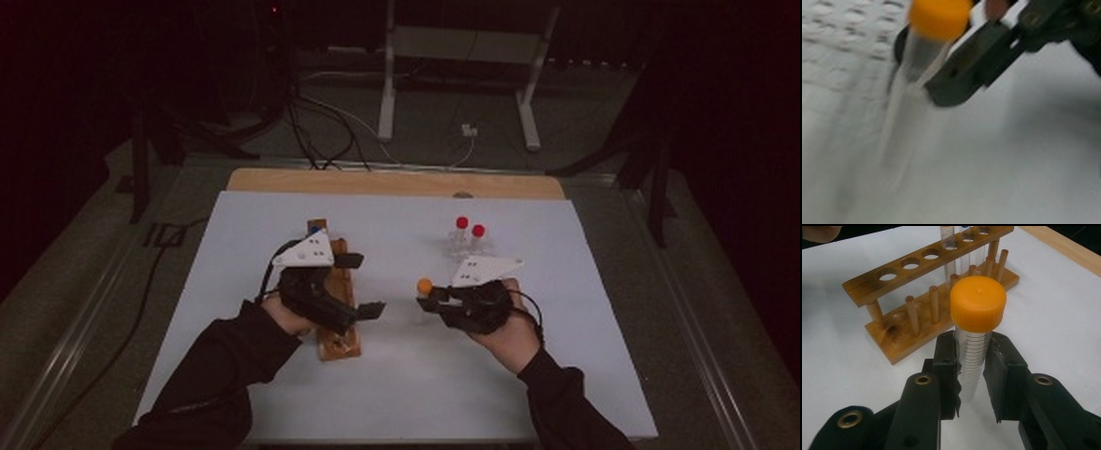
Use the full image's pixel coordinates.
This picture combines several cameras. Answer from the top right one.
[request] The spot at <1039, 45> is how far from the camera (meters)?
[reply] ~0.184 meters
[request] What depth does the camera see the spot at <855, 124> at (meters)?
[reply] ~0.327 meters
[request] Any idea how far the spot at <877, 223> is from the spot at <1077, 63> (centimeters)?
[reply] ~28.1 centimeters
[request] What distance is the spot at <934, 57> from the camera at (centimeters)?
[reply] ~16.5 centimeters
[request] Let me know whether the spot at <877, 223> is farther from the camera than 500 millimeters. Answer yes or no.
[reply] No
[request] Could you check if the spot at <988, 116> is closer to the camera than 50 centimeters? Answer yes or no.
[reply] Yes
